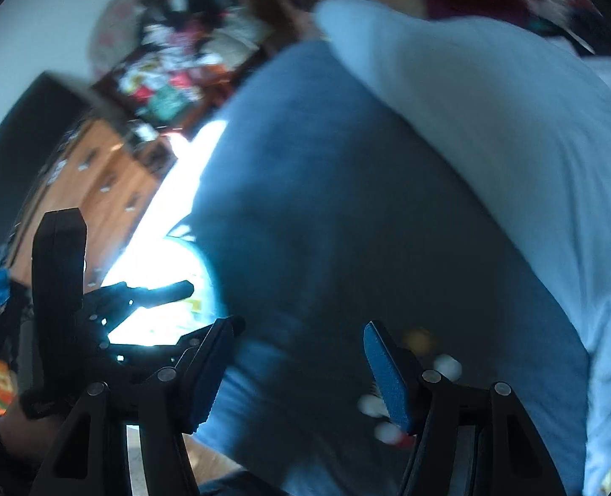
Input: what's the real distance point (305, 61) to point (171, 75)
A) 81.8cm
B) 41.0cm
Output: A
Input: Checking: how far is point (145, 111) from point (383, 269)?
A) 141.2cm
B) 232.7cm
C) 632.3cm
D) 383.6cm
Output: A
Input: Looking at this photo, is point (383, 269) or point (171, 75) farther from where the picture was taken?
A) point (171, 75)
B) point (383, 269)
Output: A
